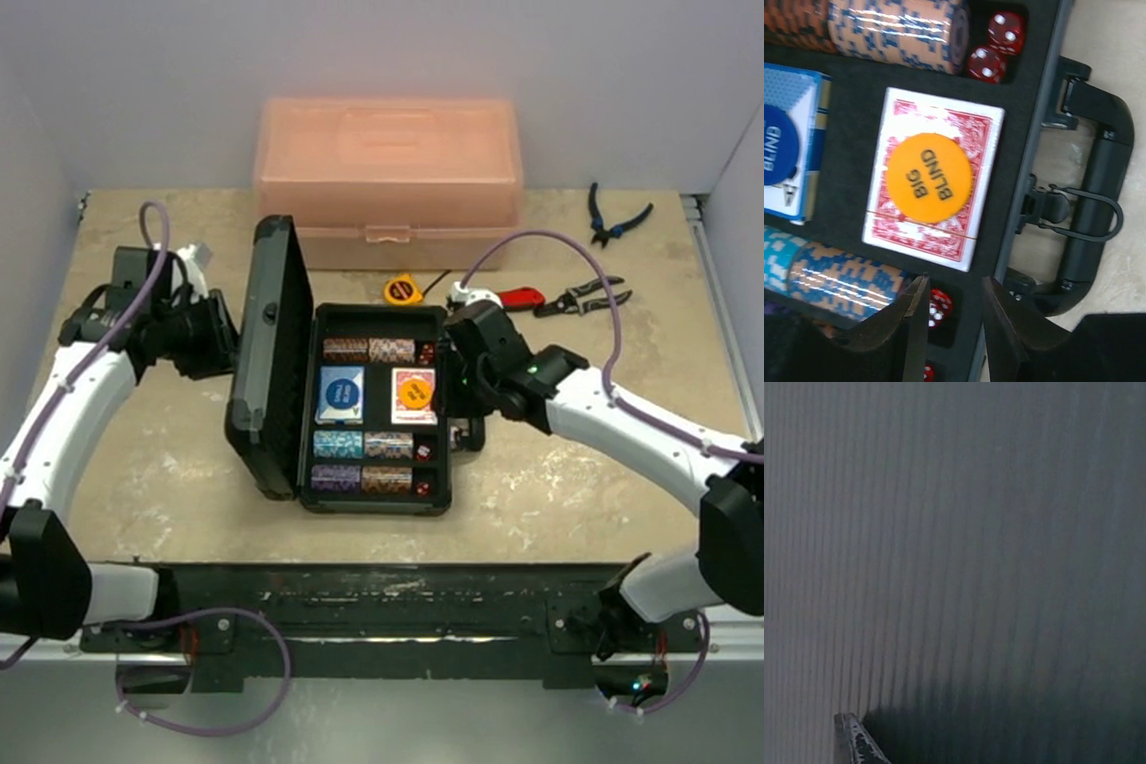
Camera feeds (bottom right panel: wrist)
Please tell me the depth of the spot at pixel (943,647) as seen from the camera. 0.12 m.
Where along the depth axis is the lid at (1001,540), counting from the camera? 0.11 m.
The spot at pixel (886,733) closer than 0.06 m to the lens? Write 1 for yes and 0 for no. 0
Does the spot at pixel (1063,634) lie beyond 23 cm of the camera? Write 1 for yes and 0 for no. 0
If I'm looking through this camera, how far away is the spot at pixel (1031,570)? 0.10 m.
